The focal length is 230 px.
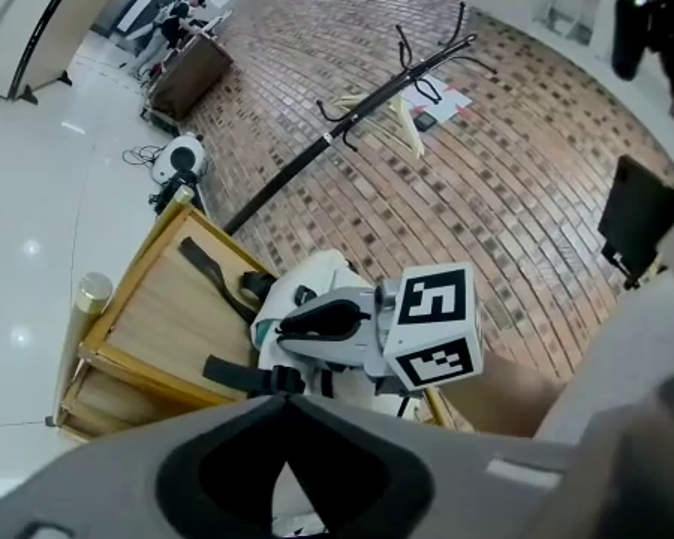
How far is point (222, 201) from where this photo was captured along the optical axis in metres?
1.37

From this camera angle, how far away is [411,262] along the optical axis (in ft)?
2.95

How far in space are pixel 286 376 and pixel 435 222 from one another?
0.86 m

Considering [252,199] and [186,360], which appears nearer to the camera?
[186,360]

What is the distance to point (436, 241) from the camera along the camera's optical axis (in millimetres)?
878

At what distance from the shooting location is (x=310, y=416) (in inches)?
3.12

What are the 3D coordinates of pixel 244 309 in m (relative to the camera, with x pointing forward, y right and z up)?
(0.305, -0.132, -0.057)

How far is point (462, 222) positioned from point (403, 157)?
0.38 metres

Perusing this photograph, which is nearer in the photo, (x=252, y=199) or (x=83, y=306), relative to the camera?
(x=83, y=306)

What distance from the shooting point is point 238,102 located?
154.7 cm

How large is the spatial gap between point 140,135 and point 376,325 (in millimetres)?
2451

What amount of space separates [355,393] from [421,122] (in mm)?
1150

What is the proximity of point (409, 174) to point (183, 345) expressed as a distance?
1029 millimetres

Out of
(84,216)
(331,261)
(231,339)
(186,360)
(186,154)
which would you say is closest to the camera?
(186,360)

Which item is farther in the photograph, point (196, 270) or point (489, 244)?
point (489, 244)

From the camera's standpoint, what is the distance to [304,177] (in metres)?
1.15

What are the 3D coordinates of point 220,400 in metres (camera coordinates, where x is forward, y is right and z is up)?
(0.174, -0.106, -0.125)

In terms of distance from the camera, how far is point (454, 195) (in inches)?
34.71

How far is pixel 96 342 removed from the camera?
102 millimetres

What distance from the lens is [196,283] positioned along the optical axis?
0.838ft

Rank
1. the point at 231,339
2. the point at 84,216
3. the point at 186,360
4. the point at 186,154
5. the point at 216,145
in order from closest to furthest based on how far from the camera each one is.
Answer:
the point at 186,360, the point at 231,339, the point at 84,216, the point at 186,154, the point at 216,145

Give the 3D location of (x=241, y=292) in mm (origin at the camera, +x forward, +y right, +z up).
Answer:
(327, -146, -35)

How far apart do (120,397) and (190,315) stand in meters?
0.22
